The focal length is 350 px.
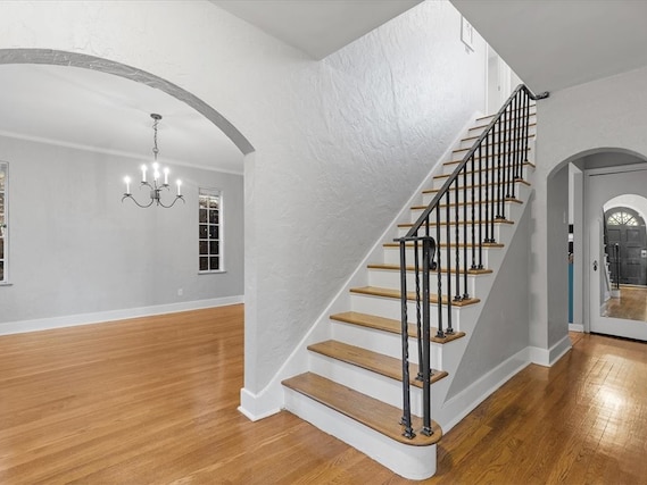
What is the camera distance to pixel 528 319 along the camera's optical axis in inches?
127

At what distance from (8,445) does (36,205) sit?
3759 millimetres

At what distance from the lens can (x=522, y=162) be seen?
10.8ft

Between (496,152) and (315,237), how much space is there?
2.57 m

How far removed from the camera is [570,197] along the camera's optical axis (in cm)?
451

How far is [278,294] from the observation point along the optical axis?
237 cm

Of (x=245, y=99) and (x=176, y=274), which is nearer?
(x=245, y=99)

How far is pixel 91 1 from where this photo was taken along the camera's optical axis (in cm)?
157

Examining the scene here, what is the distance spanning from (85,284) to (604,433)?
234 inches

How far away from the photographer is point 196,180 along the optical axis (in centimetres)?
618

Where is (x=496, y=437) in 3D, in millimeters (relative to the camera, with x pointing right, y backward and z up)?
(1000, -1989, -1132)

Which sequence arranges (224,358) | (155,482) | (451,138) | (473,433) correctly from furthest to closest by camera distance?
(451,138) → (224,358) → (473,433) → (155,482)

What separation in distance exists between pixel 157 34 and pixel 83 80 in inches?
70.2

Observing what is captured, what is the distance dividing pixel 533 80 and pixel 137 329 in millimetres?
5364

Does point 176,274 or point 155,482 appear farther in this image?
point 176,274

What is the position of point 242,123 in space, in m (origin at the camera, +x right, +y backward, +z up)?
(-0.50, -2.15, 0.74)

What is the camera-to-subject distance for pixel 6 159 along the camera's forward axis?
4.46m

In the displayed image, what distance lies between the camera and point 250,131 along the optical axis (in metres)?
2.19

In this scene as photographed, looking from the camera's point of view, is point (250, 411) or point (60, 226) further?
point (60, 226)

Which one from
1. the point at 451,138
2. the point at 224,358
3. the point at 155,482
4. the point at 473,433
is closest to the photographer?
the point at 155,482

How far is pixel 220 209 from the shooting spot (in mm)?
6610

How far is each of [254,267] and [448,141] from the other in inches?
124

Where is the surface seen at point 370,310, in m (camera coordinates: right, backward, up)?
(0.37, -2.76, -0.55)
